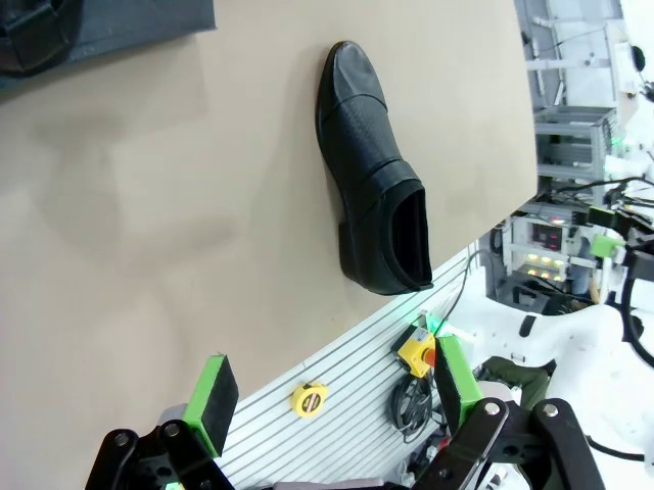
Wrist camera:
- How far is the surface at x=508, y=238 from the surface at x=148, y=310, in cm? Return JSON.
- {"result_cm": 284.5}
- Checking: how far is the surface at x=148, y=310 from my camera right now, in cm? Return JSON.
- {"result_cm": 30.5}
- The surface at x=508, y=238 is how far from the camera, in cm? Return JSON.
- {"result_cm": 267.2}
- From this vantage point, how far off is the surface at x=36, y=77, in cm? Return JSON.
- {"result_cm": 20.3}
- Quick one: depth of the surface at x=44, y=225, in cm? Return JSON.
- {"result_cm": 23.5}
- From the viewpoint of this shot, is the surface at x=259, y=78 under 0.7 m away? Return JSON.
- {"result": true}
